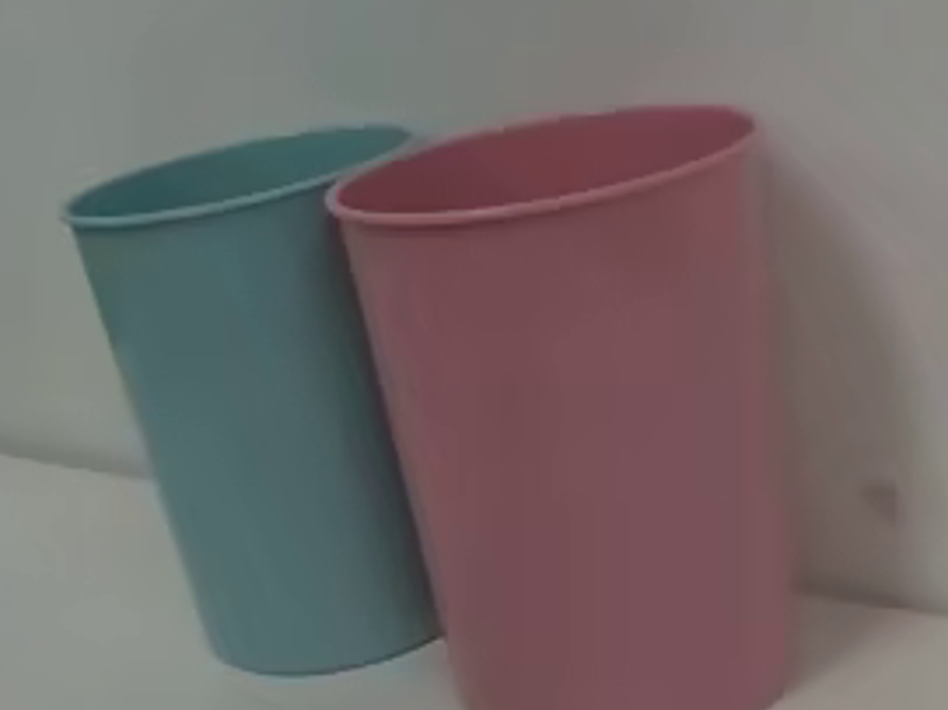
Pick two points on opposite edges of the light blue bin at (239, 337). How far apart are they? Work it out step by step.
Actual size: about 26.4 cm
Opposite edges: (235, 144), (266, 672)
Apparent size = sqrt((266 - 235)^2 + (672 - 144)^2) = 529 px
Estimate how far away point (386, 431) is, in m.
0.600
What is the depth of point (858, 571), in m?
0.617
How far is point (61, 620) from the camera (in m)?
0.738
